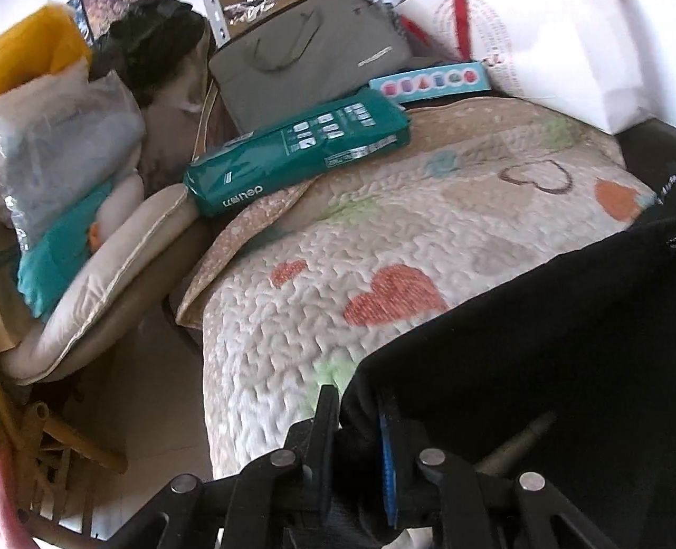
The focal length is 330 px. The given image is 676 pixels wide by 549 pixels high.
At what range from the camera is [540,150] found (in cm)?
45.6

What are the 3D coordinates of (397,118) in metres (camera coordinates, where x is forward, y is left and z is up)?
(0.425, -0.081, 0.227)

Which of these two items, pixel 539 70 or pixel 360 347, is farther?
pixel 539 70

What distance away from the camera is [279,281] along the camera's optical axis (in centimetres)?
36.5

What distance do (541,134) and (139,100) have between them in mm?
971

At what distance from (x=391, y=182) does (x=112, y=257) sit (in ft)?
1.345

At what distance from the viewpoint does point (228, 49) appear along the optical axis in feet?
1.883

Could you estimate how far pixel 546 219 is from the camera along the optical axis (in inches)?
13.01

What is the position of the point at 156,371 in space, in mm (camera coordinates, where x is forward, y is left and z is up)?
(814, 537, -269)

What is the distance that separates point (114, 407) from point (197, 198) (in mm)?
759

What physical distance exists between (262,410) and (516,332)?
0.215m

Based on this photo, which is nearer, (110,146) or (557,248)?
(557,248)

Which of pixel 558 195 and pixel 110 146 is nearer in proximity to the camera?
pixel 558 195

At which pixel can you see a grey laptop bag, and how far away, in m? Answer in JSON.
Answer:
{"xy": [306, 49], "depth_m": 0.555}

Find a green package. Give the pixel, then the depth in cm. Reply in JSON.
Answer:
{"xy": [302, 149], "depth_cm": 42.4}

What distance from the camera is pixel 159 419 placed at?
0.687 m

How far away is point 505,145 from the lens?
461 mm

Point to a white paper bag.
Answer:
(543, 34)

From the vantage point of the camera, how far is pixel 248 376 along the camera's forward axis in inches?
11.38

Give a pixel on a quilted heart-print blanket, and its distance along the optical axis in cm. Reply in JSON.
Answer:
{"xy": [359, 229], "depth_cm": 40.1}

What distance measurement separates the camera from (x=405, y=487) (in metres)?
0.064
